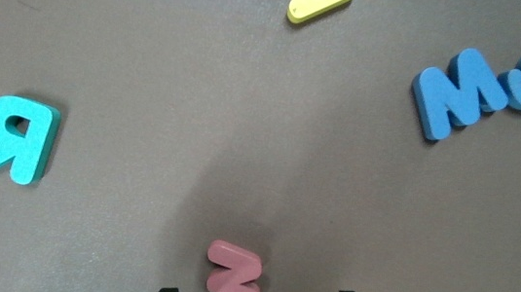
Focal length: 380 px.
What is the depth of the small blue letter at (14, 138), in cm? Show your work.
Physical span ~ 2.8 cm
Edge pixels: (7, 162), (28, 100)
Span in pixels = sqrt((28 - 7)**2 + (162 - 100)**2) = 65 px
Distance from the camera = focal length * physical span / span in pixels = 380 * 2.8 / 65 = 16.4 cm
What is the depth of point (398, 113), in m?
0.17
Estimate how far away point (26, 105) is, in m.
0.15
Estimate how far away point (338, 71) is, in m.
0.17
